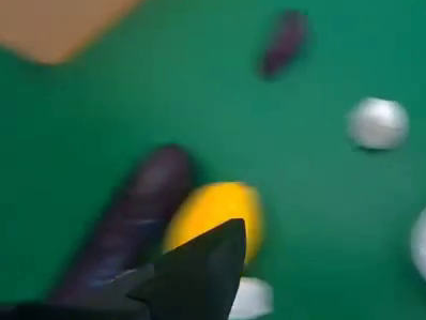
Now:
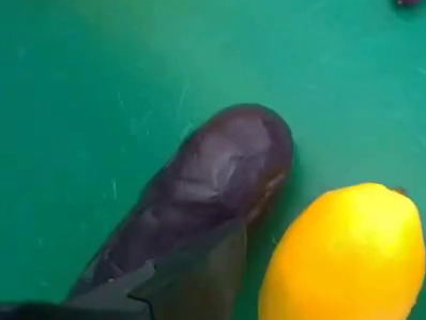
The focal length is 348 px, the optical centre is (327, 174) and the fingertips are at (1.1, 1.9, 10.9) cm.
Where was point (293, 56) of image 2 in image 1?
[205, 109]
